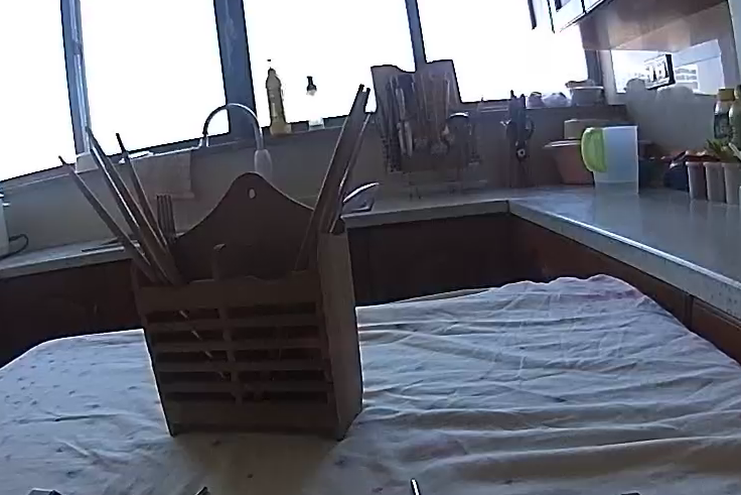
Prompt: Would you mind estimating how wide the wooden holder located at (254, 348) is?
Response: Approximately 0.155 m

